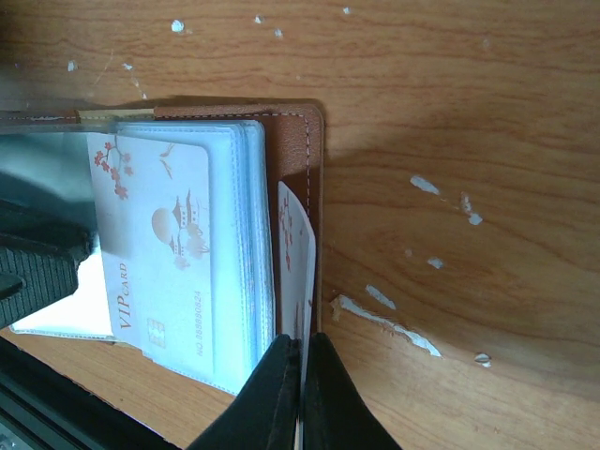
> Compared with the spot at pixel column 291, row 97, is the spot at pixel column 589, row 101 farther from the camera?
No.
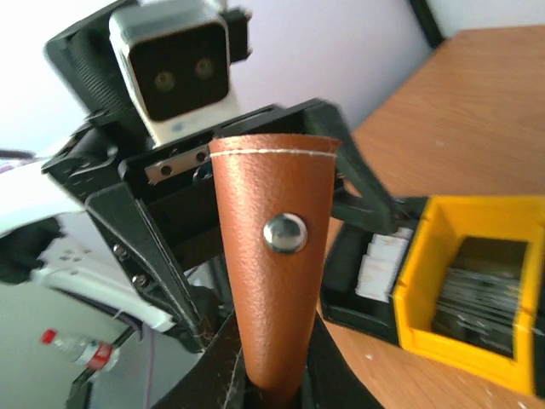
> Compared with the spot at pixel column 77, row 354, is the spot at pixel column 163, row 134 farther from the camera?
No.
